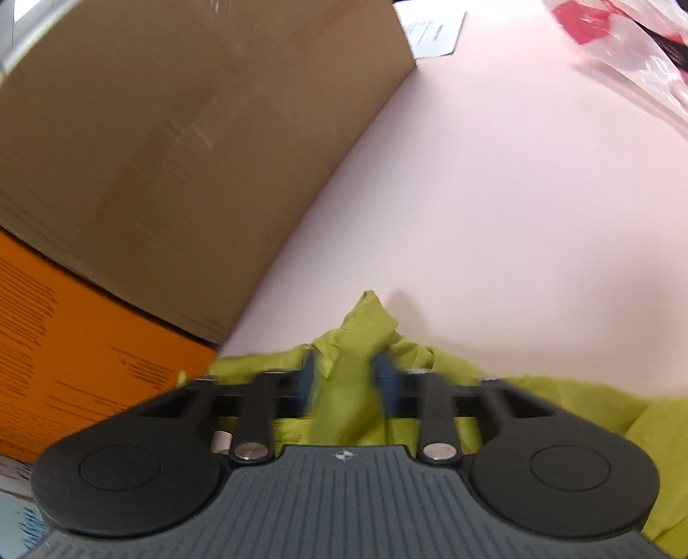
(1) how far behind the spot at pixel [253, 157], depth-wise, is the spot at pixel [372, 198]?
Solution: 2.2 in
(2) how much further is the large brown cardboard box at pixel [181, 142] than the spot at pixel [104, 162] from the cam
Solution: 1.5 in
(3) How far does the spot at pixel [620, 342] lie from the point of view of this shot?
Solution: 6.1 in
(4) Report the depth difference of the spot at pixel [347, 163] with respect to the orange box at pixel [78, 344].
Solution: 6.5 in
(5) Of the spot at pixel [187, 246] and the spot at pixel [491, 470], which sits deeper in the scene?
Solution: the spot at pixel [187, 246]
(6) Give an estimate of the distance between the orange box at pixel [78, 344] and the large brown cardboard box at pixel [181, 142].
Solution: 6.7 in
